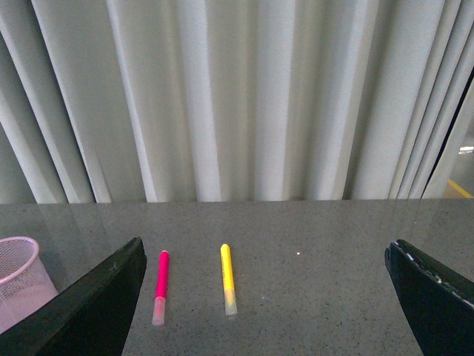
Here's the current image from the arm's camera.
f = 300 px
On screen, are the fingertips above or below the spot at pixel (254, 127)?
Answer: Below
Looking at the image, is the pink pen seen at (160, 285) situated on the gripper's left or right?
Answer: Left
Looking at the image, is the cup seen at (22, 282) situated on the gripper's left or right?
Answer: Left
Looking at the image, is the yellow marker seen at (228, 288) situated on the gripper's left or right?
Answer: Left
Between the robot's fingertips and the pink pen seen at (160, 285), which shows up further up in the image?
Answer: The robot's fingertips
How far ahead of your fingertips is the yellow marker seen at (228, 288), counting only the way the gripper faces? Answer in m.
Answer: ~0.223 metres
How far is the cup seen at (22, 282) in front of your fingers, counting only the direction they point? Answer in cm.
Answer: ~16.3 centimetres
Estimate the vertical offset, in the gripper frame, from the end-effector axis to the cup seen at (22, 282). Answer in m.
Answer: Down by 0.207 metres
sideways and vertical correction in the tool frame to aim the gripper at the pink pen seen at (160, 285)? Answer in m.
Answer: Left by 0.124 metres, then down by 0.285 metres
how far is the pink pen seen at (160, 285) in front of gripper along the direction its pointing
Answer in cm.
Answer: ~22.6 centimetres
